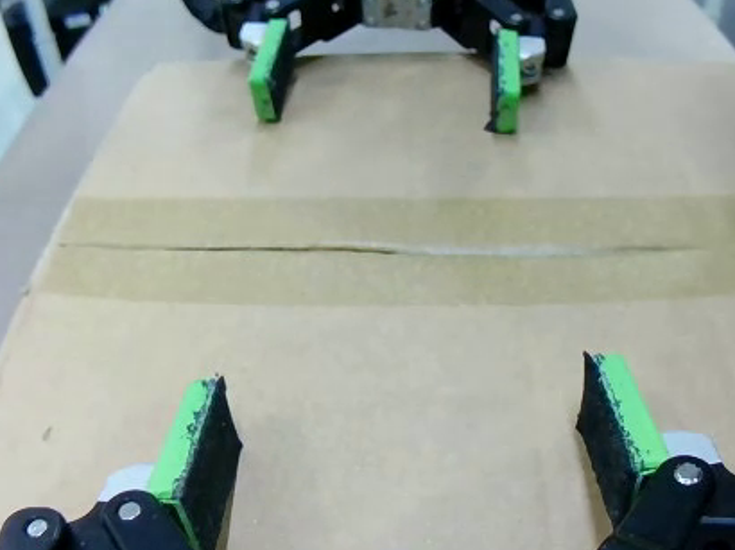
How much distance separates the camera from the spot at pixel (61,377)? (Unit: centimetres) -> 16.5 centimeters
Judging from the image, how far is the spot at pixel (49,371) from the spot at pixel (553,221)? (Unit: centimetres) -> 15.7 centimeters
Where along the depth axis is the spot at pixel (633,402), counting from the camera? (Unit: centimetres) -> 11.9 centimeters
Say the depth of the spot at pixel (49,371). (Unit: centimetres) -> 16.7 centimeters
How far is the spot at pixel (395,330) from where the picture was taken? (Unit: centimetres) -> 17.1 centimeters
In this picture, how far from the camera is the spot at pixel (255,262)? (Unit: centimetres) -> 19.4 centimeters
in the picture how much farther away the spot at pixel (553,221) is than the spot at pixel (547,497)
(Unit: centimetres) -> 6.4 centimeters
